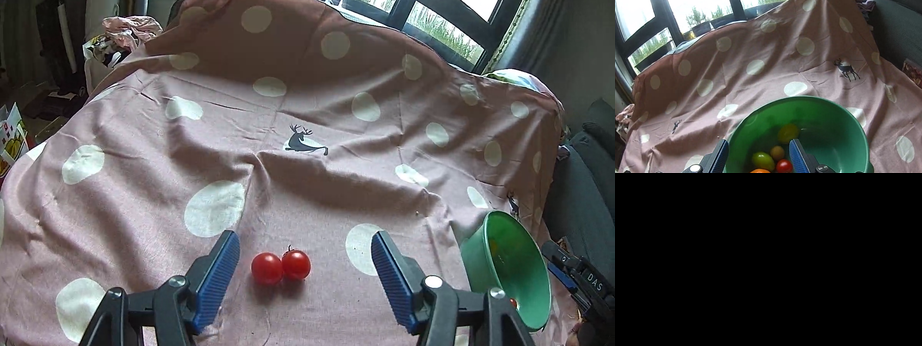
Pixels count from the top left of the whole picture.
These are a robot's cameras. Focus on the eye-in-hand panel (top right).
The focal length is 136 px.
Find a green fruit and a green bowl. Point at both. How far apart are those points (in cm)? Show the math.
Green fruit: pixel (762, 161), depth ≈ 21.2 cm
Green bowl: pixel (845, 130), depth ≈ 18.5 cm
Offset across the image ≈ 14.1 cm
Depth offset = 21.2 - 18.5 = 2.7 cm
Total distance = sqrt(offset across the image^2 + depth offset^2) = sqrt(14.1^2 + 2.7^2) = 14.4 cm
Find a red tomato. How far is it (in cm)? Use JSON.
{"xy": [784, 166], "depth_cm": 20.2}
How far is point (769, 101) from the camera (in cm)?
36.0
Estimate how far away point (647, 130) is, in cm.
41.7
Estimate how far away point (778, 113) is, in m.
0.252
